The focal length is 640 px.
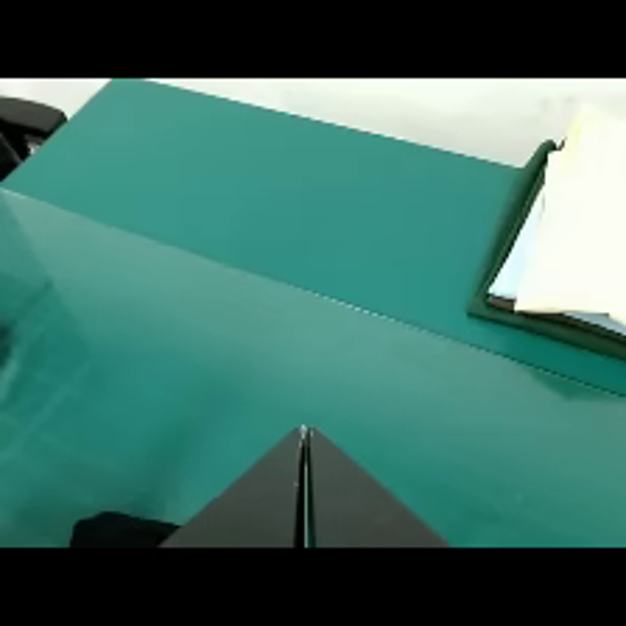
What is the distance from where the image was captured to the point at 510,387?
661 millimetres

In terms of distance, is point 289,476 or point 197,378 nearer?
point 289,476

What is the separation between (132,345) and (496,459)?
1.360 ft

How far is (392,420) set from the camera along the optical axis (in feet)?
2.142

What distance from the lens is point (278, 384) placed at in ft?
2.272

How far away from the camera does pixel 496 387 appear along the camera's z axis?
663 millimetres

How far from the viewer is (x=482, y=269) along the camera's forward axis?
29.98 inches

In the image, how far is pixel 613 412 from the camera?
2.075 feet

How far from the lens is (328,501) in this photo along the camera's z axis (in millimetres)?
124

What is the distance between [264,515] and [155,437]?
571 millimetres

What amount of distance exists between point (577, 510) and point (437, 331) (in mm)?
230

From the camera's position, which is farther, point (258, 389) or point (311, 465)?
point (258, 389)

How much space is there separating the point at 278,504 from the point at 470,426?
0.558 meters

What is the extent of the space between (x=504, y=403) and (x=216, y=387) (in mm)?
301

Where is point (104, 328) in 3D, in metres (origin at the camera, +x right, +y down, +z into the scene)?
(-0.200, -0.023, 0.766)

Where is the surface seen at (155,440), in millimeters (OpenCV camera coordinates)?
(-122, 96, 668)

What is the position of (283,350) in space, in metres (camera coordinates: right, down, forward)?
(0.013, 0.003, 0.718)

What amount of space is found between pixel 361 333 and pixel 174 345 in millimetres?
215

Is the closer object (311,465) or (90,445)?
(311,465)

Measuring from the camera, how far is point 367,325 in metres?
0.726

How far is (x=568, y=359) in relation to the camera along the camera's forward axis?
67.7cm
